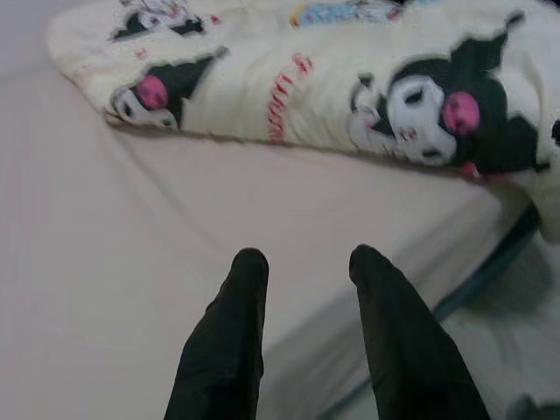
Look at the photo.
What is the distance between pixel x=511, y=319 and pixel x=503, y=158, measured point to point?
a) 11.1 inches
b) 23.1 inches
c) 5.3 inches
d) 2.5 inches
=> b) 23.1 inches
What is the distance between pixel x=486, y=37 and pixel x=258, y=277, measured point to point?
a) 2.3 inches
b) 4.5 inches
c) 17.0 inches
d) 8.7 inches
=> c) 17.0 inches
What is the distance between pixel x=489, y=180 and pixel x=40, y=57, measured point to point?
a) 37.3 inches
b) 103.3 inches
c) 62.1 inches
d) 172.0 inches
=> a) 37.3 inches
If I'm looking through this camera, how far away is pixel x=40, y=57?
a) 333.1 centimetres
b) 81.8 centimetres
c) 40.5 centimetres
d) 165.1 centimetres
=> b) 81.8 centimetres
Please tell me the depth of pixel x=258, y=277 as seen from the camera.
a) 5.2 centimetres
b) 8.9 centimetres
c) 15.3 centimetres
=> b) 8.9 centimetres
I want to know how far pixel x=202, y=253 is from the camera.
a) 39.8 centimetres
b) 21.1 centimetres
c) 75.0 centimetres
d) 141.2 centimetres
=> a) 39.8 centimetres
